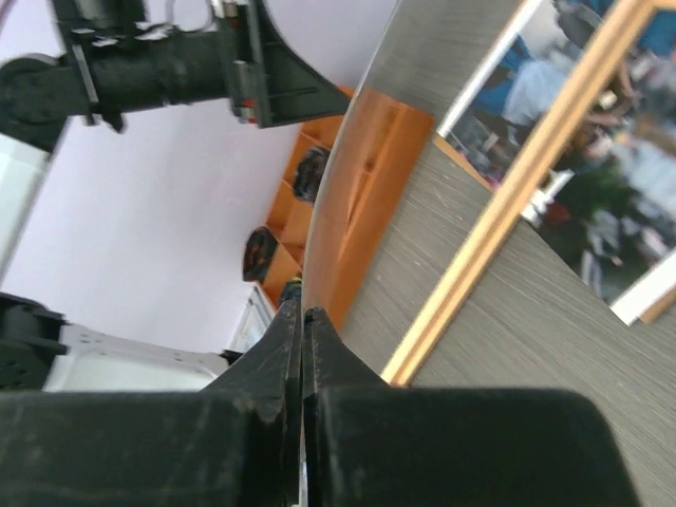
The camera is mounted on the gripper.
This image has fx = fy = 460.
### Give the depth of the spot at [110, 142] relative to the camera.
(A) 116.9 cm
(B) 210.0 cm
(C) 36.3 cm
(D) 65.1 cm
D

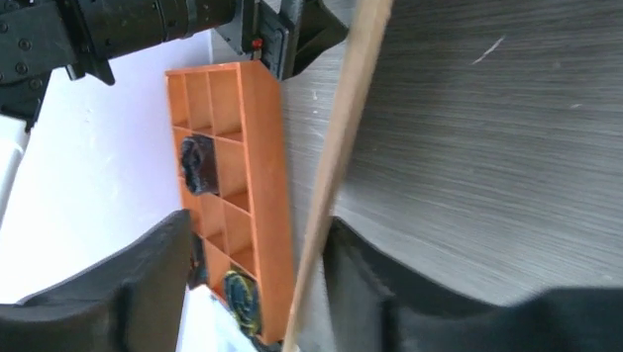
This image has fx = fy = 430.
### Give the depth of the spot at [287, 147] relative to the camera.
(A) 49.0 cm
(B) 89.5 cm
A

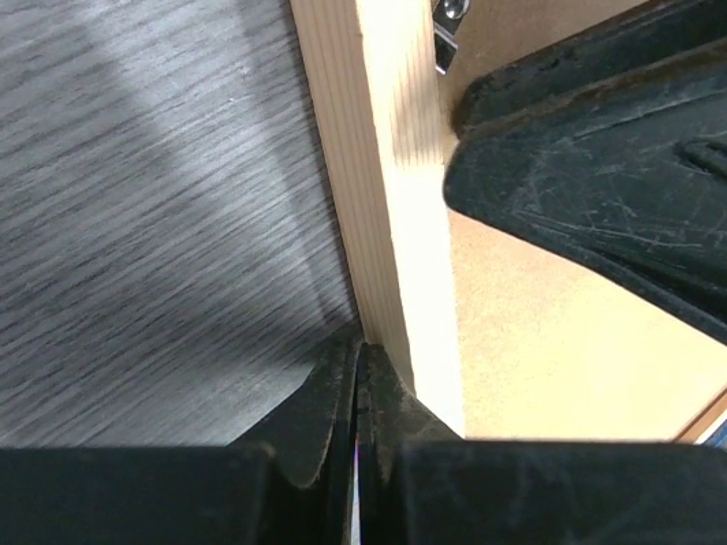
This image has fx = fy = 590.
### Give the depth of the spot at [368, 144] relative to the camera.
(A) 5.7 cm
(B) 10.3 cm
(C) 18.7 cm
B

